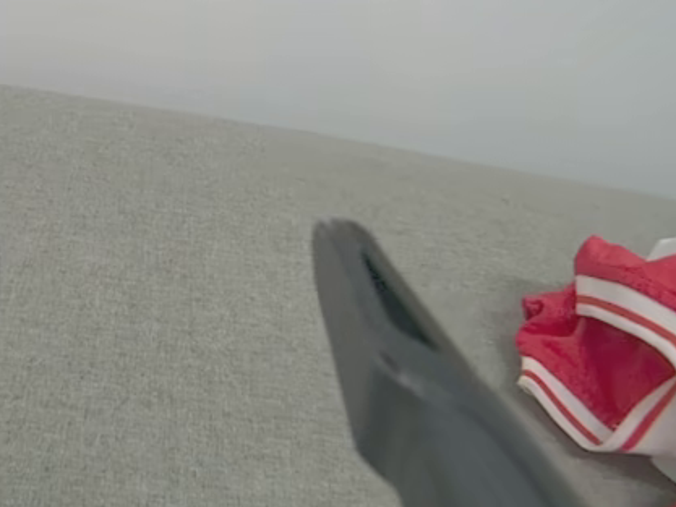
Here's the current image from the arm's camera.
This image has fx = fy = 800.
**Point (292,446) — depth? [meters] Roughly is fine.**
0.31 m

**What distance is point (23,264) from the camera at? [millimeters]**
342 mm

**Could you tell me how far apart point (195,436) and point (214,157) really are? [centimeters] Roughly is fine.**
20 cm

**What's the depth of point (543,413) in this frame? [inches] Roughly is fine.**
14 in

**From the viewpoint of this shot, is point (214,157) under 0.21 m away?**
no

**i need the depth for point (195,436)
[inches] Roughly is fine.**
12 in

